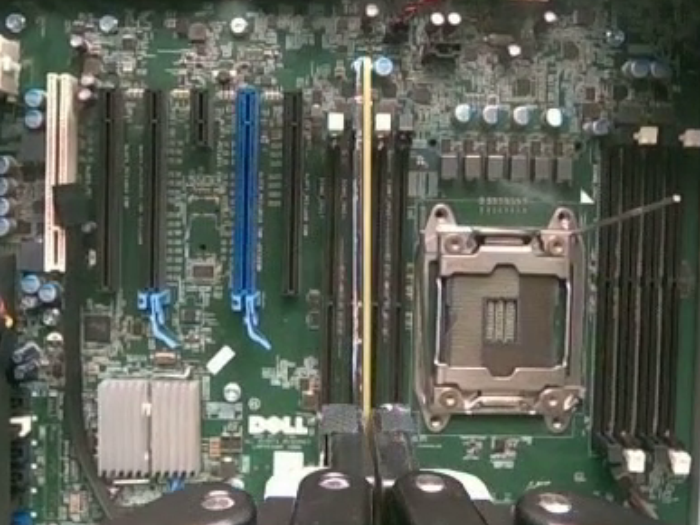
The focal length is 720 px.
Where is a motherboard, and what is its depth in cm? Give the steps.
Position in the image: (429, 210)
Opposite edges: (17, 257), (695, 238)
Size in the image = √((695 - 17)² + (257 - 238)²) = 678 px
True size ≈ 30.9 cm
Distance from the camera = focal length · true size / size in the image = 720 · 30.9 / 678 = 32.8 cm
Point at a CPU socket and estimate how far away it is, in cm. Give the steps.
Position in the image: (496, 290)
Opposite edges: (499, 412), (502, 228)
Size in the image = √((502 - 499)² + (412 - 228)²) = 184 px
True size ≈ 8.3 cm
Distance from the camera = focal length · true size / size in the image = 720 · 8.3 / 184 = 32.5 cm
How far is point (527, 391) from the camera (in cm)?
32.1
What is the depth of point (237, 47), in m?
0.321
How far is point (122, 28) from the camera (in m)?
0.320
